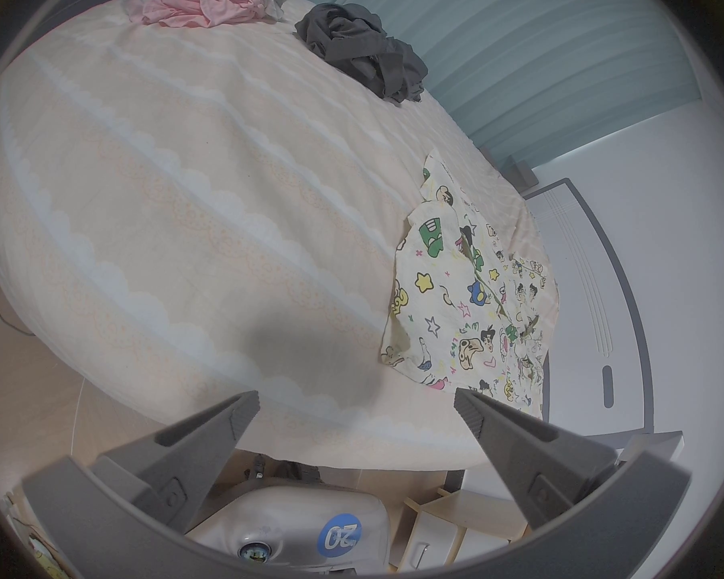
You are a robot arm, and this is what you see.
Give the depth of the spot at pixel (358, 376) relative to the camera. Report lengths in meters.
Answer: about 0.142 m
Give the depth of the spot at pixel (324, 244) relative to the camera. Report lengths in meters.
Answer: about 0.153 m
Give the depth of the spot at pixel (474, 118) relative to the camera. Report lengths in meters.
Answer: about 1.061 m
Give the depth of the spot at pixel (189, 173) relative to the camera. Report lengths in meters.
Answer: about 0.096 m
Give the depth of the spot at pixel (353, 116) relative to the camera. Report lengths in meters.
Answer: about 0.235 m
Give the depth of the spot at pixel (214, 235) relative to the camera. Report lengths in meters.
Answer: about 0.103 m
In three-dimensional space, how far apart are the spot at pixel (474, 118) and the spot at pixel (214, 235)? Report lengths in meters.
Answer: about 1.707 m
